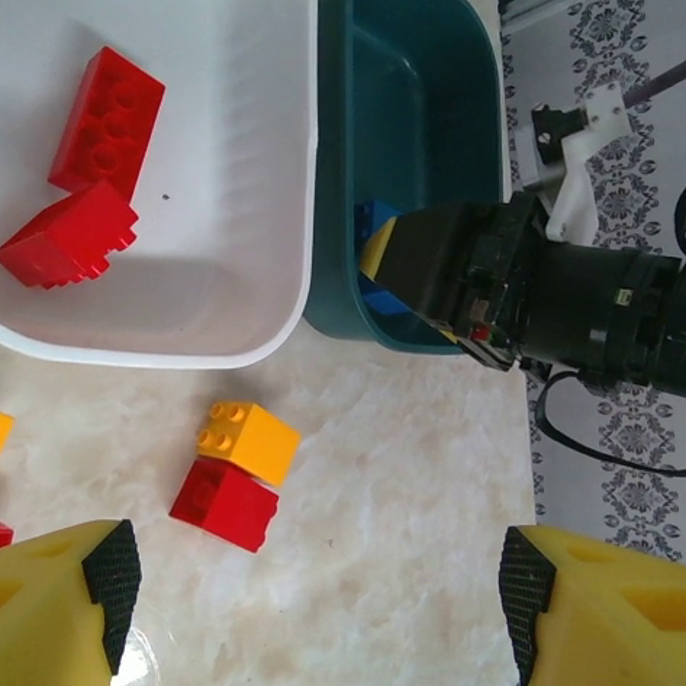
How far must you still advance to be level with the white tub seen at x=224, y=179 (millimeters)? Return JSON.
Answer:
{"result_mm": 252}
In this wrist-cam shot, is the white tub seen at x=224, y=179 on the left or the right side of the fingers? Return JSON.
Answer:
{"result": "left"}
